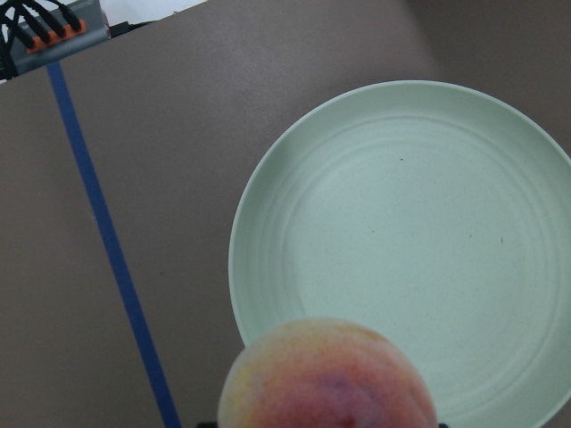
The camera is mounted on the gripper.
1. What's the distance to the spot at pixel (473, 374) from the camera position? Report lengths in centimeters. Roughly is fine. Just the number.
26
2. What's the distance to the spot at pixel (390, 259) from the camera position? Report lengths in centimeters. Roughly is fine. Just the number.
27
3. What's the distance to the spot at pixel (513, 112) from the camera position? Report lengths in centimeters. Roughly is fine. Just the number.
26
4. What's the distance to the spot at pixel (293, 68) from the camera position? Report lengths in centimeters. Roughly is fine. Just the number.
30
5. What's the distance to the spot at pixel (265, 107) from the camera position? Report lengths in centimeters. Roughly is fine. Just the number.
29
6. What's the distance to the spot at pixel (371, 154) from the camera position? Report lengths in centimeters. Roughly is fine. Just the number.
28
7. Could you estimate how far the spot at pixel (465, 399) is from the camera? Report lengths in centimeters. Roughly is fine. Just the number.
25
